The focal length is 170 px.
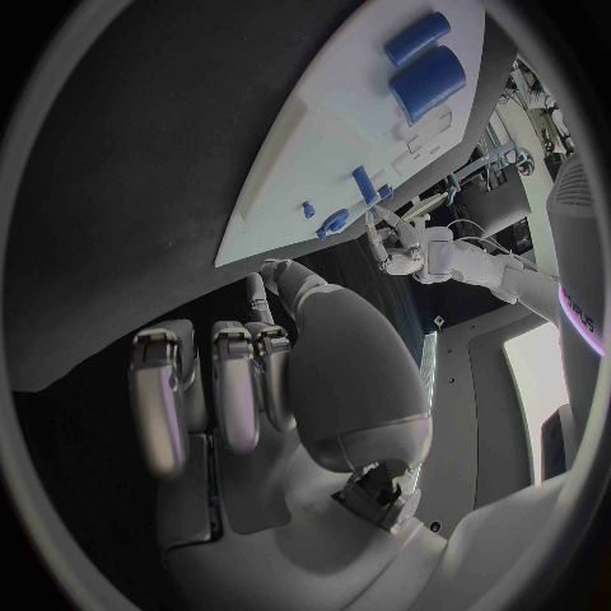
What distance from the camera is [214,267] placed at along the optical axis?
0.785 ft

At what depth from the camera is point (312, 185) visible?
6.16 inches

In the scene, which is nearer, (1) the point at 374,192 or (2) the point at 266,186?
(2) the point at 266,186

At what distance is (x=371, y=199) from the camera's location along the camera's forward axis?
0.549ft

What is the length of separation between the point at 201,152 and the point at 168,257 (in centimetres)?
10.6

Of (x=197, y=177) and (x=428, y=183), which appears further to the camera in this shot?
(x=428, y=183)

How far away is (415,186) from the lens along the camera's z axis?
0.429 m

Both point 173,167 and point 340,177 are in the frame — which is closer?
point 173,167

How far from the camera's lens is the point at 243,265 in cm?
30.7

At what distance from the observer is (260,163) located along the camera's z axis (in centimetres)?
10.9

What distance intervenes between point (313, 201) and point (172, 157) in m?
0.157

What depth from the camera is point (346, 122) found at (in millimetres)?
106

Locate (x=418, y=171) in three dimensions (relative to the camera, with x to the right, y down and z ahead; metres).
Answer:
(0.268, -0.246, 0.292)

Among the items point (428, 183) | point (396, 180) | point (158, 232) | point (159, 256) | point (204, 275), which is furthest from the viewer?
point (428, 183)

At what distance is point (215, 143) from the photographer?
0.081 meters

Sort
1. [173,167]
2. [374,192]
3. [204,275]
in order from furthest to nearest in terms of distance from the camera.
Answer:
[204,275]
[374,192]
[173,167]

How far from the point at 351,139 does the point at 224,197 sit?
0.121m

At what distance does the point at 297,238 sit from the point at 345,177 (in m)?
0.168

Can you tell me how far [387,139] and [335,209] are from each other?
5.58 inches

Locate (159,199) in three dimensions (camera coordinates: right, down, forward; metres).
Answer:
(-0.098, -0.059, 0.086)

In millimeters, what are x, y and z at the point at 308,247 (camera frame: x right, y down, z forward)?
(22, -132, 479)

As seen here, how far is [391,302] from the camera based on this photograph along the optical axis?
1832 mm

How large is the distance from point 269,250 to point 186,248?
0.524ft
